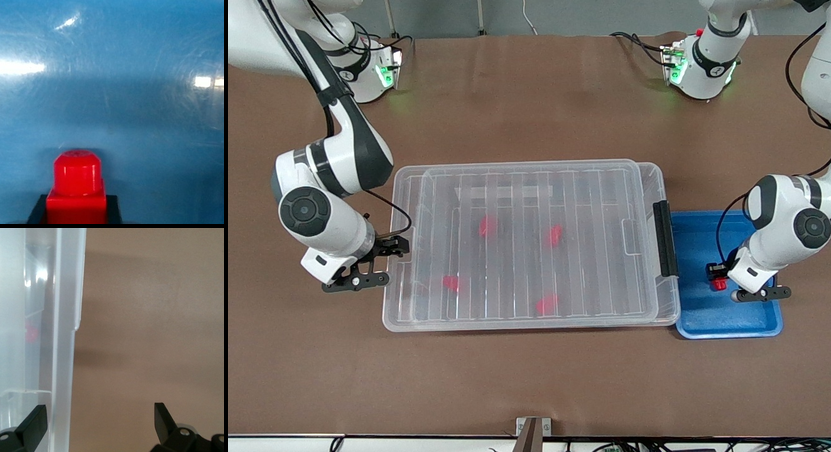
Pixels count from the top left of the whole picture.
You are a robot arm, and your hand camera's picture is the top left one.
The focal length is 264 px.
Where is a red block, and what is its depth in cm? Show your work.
Location: (76, 210)
Edges: (46, 206), (106, 206)
Size in the image = 106 - 46 = 60 px
True size ~ 3.1 cm
Distance from the camera = focal length * true size / size in the image = 264 * 3.1 / 60 = 13.6 cm
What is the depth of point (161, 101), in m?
0.16
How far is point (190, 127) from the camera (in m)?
0.17
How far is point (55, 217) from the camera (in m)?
0.14
